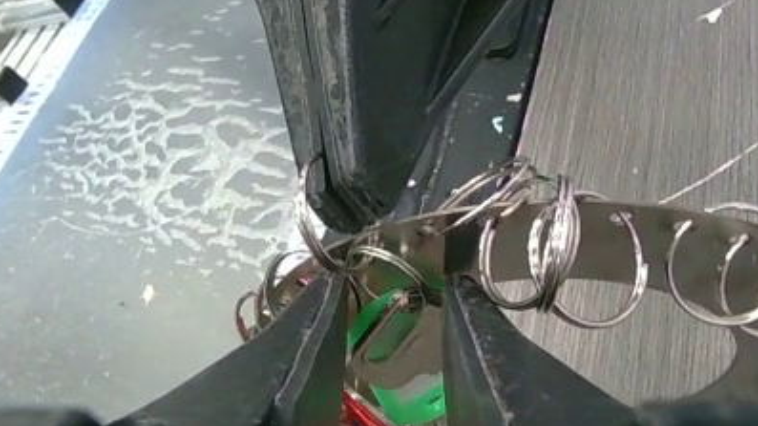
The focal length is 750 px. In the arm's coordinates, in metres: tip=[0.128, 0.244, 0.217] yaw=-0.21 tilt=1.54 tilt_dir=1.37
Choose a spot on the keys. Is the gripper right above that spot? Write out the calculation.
Keys: at (400, 371)
Spot straight below the gripper: (400, 299)
Gap right in the picture ≈ -0.004 m
Gap up in the picture ≈ -0.010 m
Picture right, in the arm's axes = (cos(yaw), sin(yaw)) = (cos(-0.21), sin(-0.21)) = (0.978, -0.208)
Picture up, in the arm's axes = (-sin(yaw), cos(yaw)) = (0.208, 0.978)
Move = gap right × picture right + gap up × picture up = -0.004 × (0.978, -0.208) + (-0.010) × (0.208, 0.978) = (-0.006, -0.009) m
New position = tip + move = (0.128, 0.244) + (-0.006, -0.009) = (0.122, 0.235) m
Distance to move = √((-0.006)² + (-0.009)²) = 0.011 m
Lined up (within 0.02 m)? 0.011 < 0.02, so yes
